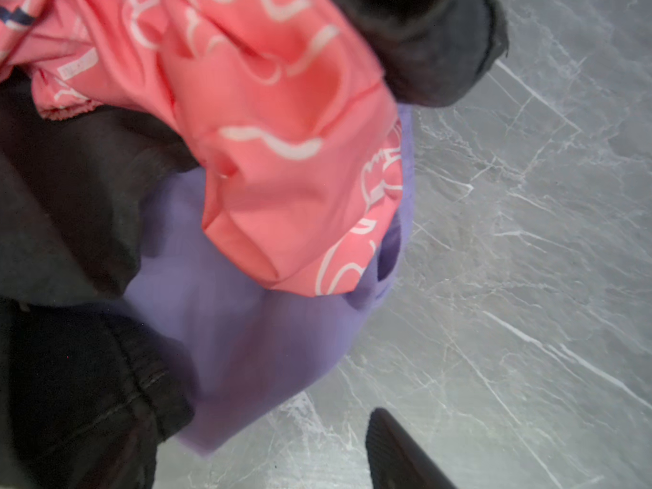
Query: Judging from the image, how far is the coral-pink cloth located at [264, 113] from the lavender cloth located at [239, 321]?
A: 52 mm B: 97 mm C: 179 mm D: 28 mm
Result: B
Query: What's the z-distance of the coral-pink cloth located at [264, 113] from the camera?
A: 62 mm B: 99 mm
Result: A
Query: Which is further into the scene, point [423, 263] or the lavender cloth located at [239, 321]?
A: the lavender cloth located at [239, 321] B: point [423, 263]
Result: B
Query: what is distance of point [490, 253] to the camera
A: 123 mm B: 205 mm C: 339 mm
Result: B
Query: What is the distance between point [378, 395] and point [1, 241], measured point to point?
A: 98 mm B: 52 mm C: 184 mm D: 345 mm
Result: C
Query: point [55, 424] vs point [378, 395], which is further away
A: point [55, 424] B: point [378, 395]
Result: B
